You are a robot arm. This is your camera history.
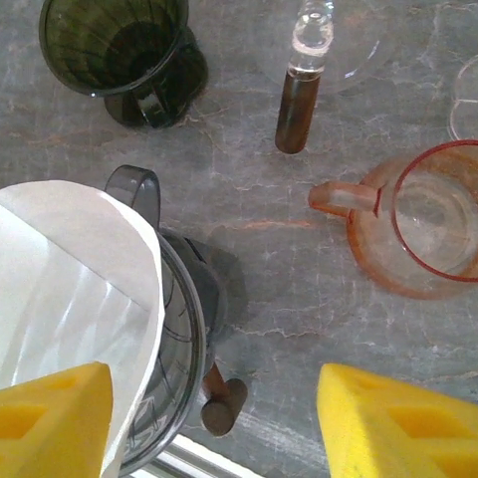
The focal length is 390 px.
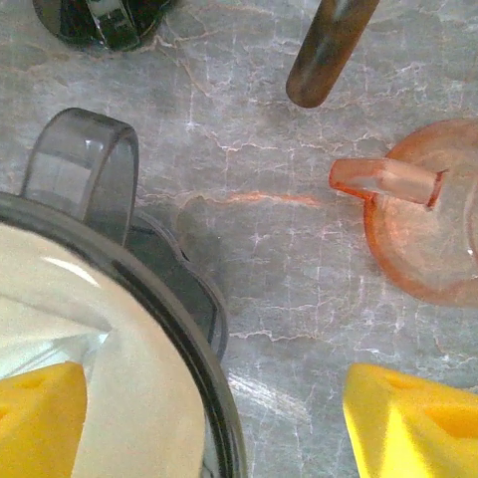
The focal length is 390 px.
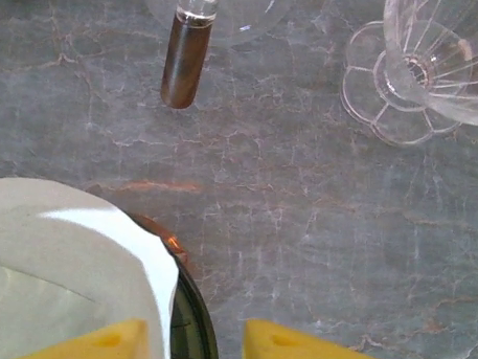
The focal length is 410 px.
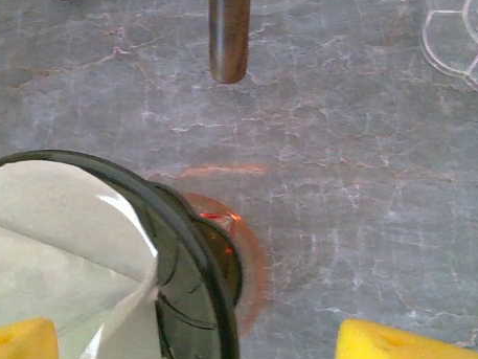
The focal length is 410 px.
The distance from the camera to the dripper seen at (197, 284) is 9.7 centimeters.
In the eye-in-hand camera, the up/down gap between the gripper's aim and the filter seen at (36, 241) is 1.1 centimeters up.
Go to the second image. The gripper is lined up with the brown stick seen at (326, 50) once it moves 4.8 centimeters right and 7.1 centimeters up.
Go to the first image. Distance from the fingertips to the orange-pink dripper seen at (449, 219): 25.7 centimeters.
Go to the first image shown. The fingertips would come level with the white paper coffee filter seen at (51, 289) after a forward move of 6.9 centimeters.
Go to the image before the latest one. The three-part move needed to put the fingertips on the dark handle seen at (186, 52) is 0.5 centimeters left, 4.0 centimeters up and 16.0 centimeters forward.
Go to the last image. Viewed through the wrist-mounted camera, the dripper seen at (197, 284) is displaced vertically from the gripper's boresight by 0.9 centimeters up.
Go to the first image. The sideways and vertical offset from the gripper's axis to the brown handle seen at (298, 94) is 5.0 centimeters right and 4.7 centimeters up.
